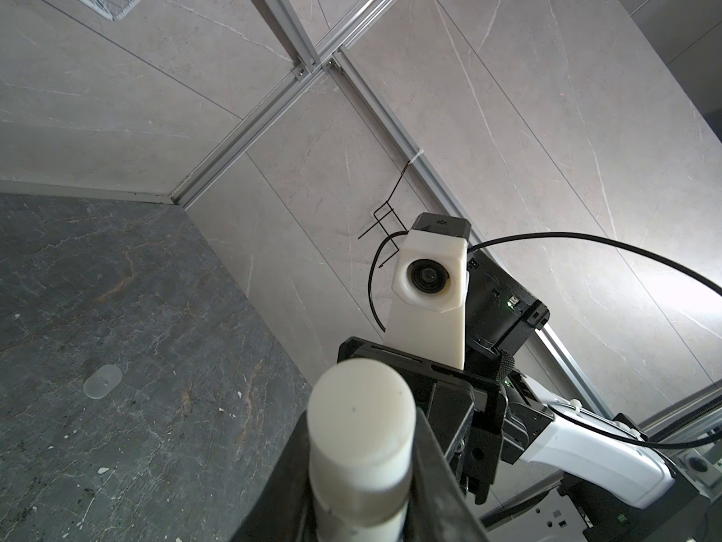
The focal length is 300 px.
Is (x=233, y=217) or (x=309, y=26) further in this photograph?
(x=233, y=217)

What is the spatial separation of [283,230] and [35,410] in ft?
1.60

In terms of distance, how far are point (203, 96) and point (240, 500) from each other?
1.944ft

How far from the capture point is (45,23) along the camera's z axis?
11.90 inches

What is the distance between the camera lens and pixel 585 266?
2.066 ft

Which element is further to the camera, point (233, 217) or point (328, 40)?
point (233, 217)

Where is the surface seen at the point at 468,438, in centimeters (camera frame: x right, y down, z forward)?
(6.2, 9.0, 17.8)

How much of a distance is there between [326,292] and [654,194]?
2.309 ft

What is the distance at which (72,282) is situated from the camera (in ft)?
1.28

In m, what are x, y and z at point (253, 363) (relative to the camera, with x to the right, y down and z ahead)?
(-0.204, 0.161, 0.583)

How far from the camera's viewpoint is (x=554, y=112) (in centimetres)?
59.5

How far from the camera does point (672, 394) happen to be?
64.2cm

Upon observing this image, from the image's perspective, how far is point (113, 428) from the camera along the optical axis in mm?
340

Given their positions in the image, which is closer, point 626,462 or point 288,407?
point 626,462

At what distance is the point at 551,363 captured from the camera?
66.4 cm

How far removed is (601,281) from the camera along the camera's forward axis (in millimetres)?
630

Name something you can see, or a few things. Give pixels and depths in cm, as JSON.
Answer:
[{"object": "translucent cap", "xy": [102, 380], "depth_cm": 35.3}]

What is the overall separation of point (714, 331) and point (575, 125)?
0.48 meters
